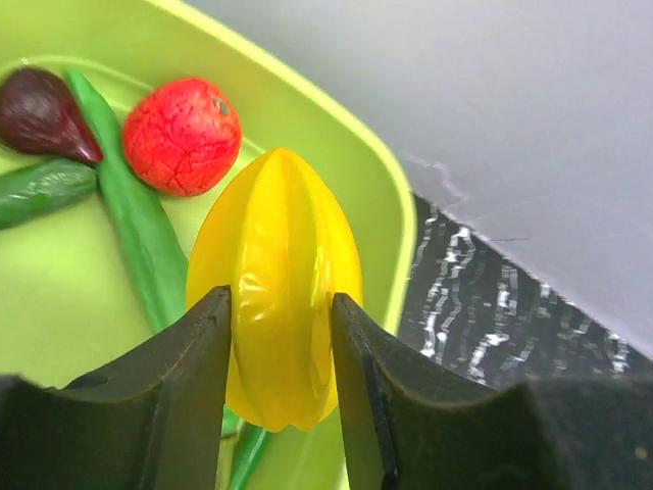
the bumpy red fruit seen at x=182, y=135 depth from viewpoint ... 24 cm
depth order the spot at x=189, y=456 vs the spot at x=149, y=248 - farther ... the spot at x=149, y=248
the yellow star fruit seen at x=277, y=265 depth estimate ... 13 cm
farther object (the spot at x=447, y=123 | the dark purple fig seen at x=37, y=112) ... the spot at x=447, y=123
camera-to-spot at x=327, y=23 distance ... 28 cm
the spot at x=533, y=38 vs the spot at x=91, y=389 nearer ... the spot at x=91, y=389
